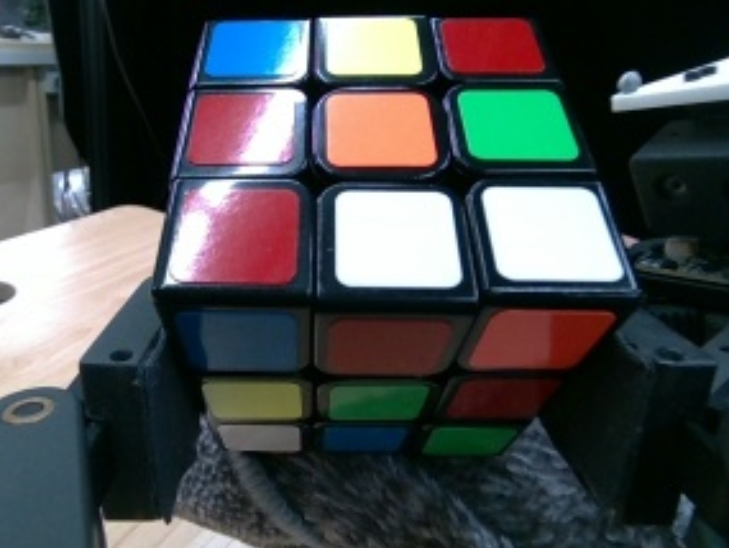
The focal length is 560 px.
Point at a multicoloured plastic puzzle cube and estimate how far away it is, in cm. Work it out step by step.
Location: (395, 285)
Endpoints: (164, 235), (615, 235)
Span in the image = 615 - 164 = 451 px
True span ≈ 5.9 cm
Depth = focal length · true span / span in the image = 560 · 5.9 / 451 = 7.3 cm
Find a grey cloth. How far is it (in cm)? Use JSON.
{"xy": [420, 528], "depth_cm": 12.8}
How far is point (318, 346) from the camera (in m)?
0.08
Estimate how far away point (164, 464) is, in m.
0.08
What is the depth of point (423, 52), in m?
0.09
